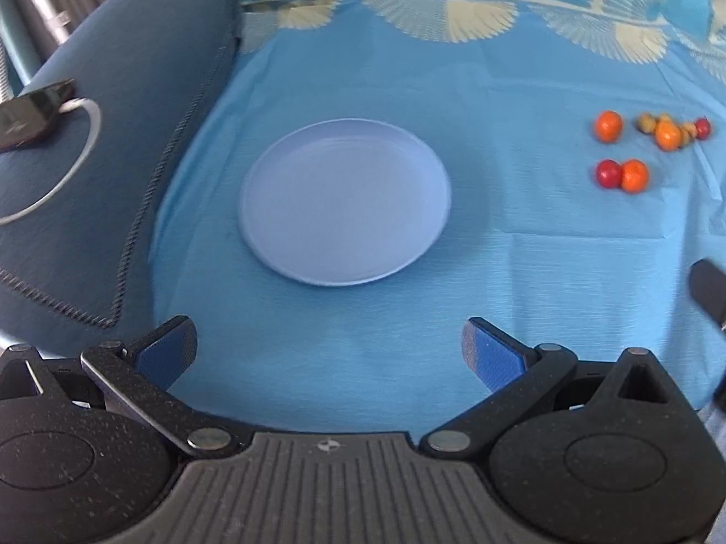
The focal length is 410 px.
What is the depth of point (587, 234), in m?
0.34
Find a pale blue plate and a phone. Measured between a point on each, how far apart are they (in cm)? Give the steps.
Pale blue plate: at (346, 198), depth ≈ 39.5 cm
Phone: at (16, 118), depth ≈ 29.4 cm
Difference across the image ≈ 32.4 cm
Depth difference = 39.5 − 29.4 = 10.1 cm
Straight-line distance = √(difference across the image² + depth difference²) = √(32.4² + 10.1²) = 33.9 cm
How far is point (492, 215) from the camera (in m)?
0.37
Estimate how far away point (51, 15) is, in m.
0.59
